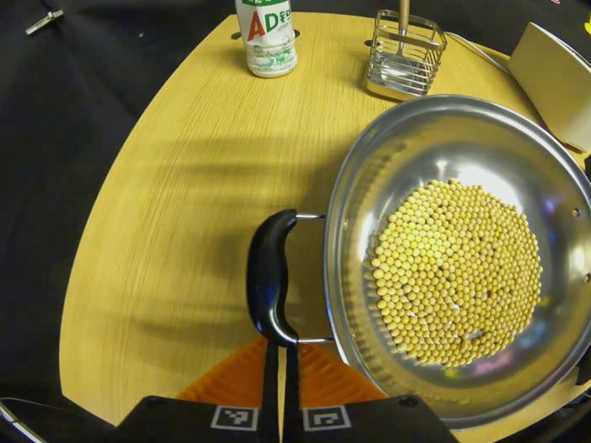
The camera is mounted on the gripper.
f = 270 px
Work out how far the point at (363, 40) is from the camera's viewpoint. Use meters.
Around 0.342 meters

Work out how far the point at (191, 403) is from the camera's viewpoint. Use meters.
Around 0.064 meters

Work out how far the point at (261, 72) is from the camera's viewpoint. Use meters.
Around 0.279 meters

Work out how far the point at (310, 160) is from the camera's viewpoint. Use meters.
Around 0.241 meters

Work out how far the point at (304, 211) is from the camera's viewpoint. Use meters.
Around 0.219 meters

Work out how far the point at (325, 46) is from the camera's viewpoint. Use meters.
Around 0.328 meters

Work out how far the point at (261, 72) is from the point at (363, 40). Use meters.
Around 0.219 meters

Estimate the camera's range to the point at (402, 355). Use meters.
Around 0.165 meters

